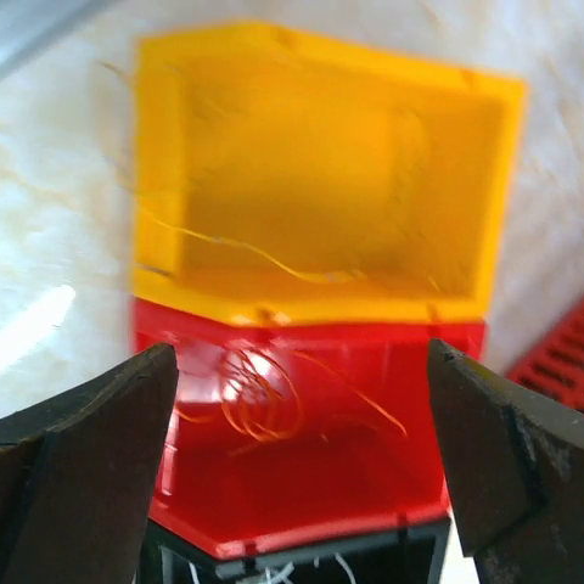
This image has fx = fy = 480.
1. sideways move needed to align with the yellow bin at x=323, y=177?
right by 1.4 centimeters
2. Give the horizontal offset in the image from the fingertips to the red basket at x=239, y=498.
left by 3.3 centimeters
3. how much further forward from the fingertips to the yellow bin at x=323, y=177
about 15.3 centimeters
